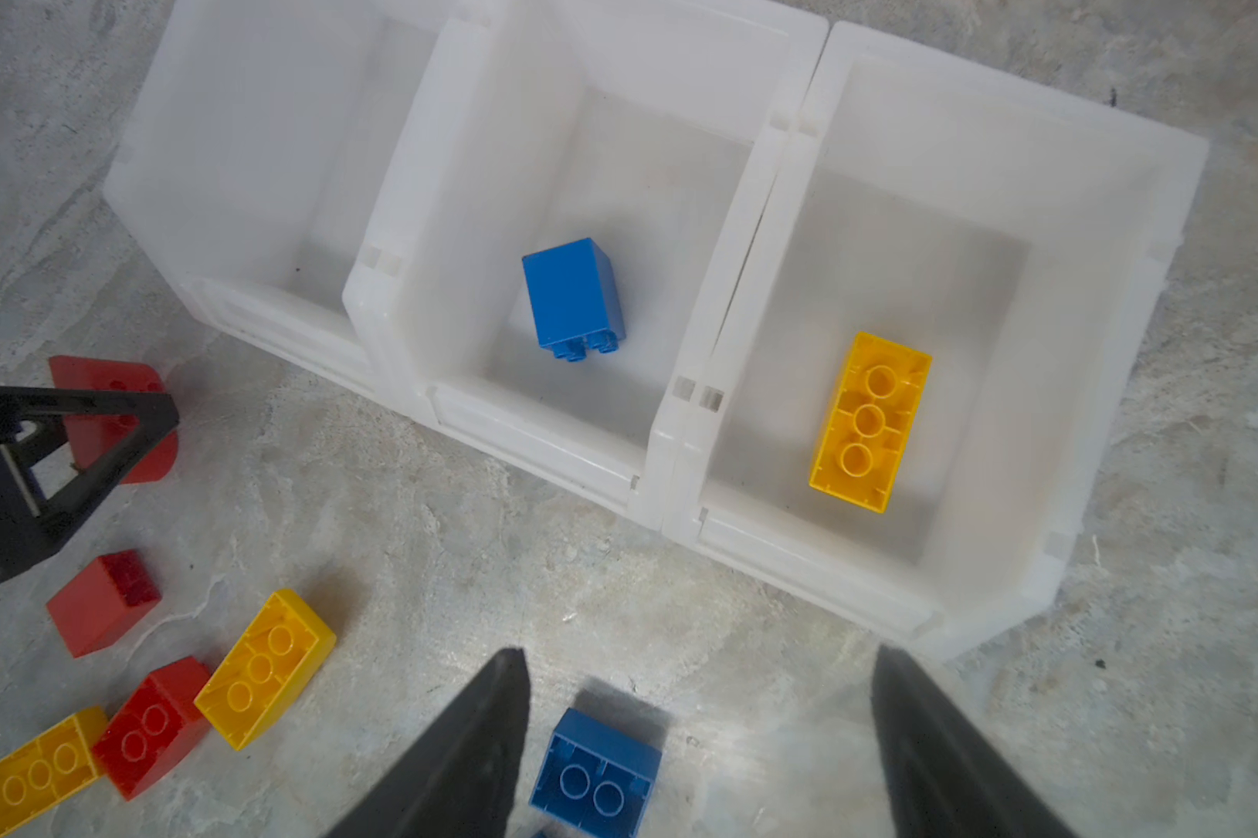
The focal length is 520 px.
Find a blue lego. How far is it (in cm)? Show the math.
Pixel: (571, 280)
Edge pixels: (532, 311), (615, 292)
Size in pixels = sqrt((615 - 532)^2 + (311 - 292)^2) = 85 px
True size ≈ 3.6 cm
Distance = focal length * true size / size in pixels = 520 * 3.6 / 85 = 22.0 cm
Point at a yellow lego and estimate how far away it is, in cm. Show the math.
Pixel: (880, 383)
Edge pixels: (844, 500), (893, 343)
Size in pixels = sqrt((893 - 844)^2 + (500 - 343)^2) = 164 px
True size ≈ 6.5 cm
Distance = focal length * true size / size in pixels = 520 * 6.5 / 164 = 20.6 cm
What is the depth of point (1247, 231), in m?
0.225
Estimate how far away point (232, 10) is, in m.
0.210
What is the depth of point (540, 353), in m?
0.255
